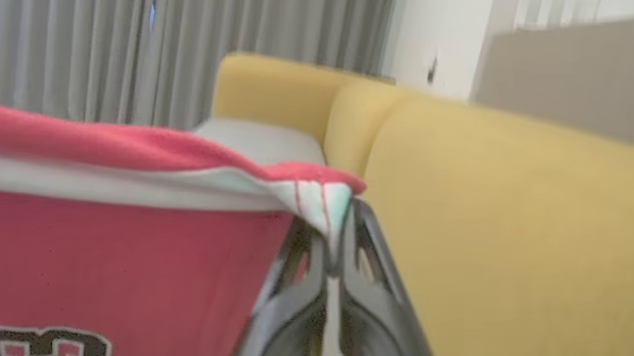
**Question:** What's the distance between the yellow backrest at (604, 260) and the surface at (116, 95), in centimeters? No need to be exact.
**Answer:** 339 cm

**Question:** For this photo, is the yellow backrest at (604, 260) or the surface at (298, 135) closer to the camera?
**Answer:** The yellow backrest at (604, 260)

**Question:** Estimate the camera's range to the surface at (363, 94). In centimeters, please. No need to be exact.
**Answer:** 175 cm

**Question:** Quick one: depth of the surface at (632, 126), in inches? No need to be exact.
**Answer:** 33 in

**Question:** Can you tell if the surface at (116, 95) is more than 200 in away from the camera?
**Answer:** No

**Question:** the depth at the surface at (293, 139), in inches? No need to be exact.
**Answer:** 88 in

